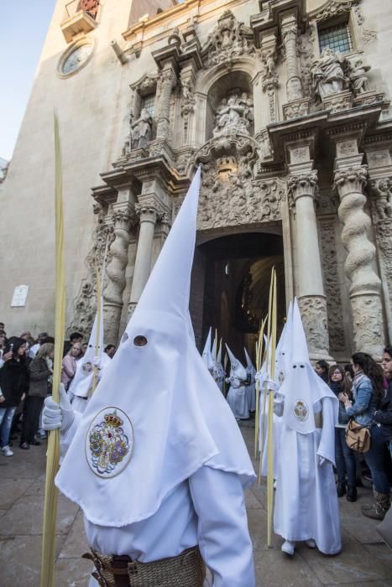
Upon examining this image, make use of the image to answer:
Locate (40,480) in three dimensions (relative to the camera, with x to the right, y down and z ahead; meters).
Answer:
(-1.93, 2.33, 3.73)

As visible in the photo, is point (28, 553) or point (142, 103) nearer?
point (28, 553)

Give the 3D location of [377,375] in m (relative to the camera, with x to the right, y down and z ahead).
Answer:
(2.04, 0.92, 3.37)

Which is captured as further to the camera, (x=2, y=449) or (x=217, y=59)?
(x=217, y=59)

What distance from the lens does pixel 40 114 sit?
14094mm

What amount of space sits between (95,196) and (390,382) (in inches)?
393

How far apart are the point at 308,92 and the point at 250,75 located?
2.69m

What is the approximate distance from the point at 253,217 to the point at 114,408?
7.67 meters

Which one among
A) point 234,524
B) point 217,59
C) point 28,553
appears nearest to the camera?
point 234,524

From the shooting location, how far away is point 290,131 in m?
7.05

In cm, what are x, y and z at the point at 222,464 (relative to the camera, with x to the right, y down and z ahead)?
(10, 65, 113)

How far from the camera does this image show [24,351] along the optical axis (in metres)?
4.90

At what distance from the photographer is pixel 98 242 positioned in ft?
32.4

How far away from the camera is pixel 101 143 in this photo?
11.8 metres

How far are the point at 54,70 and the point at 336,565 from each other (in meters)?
20.0

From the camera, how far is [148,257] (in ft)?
27.2

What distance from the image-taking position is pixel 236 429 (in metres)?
1.31

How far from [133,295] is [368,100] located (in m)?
7.56

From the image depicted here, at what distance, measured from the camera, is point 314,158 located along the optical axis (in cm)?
755

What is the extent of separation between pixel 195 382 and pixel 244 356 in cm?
1463

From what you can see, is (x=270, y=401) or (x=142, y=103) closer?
(x=270, y=401)

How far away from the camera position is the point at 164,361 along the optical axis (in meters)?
1.22

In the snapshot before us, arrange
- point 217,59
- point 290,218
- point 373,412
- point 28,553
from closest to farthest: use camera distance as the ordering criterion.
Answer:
point 28,553, point 373,412, point 290,218, point 217,59
